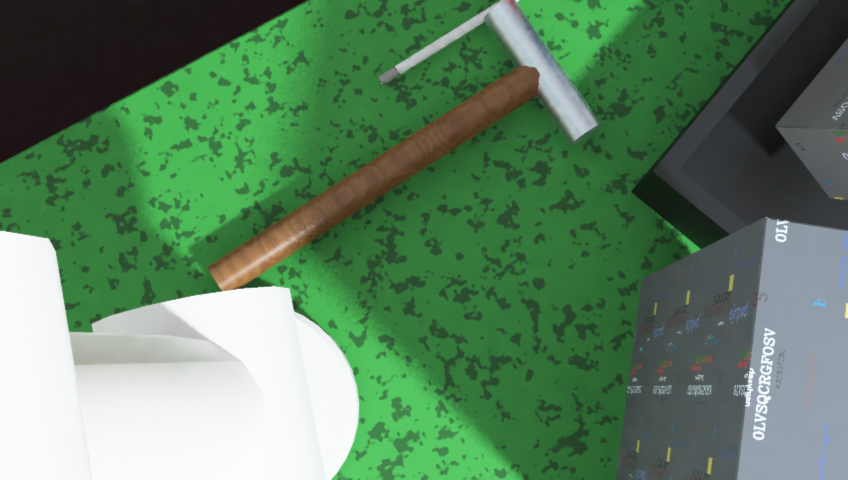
Q: which one closer to camera, the surface at <534, 475> or the surface at <809, 448>?
A: surface at <809, 448>
Q: Can you tell how far the hammer near <424, 147> is from the camera in mm?
A: 764
Q: Is the surface at <660, 378> nearer to the point the photo was taken from than the surface at <515, 47>?
A: Yes
Q: Figure out whether the surface at <411, 165> or the surface at <765, 313> is nearer the camera.
A: surface at <765, 313>
